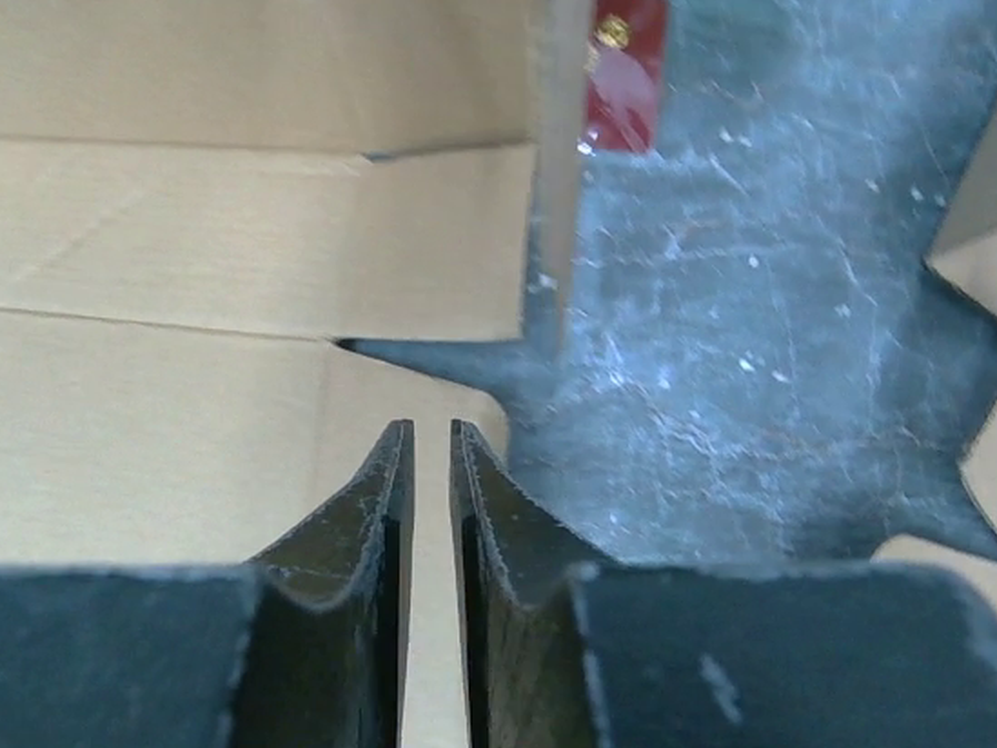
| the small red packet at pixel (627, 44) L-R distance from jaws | 7 cm right. |
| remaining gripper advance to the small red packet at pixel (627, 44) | 15 cm. |
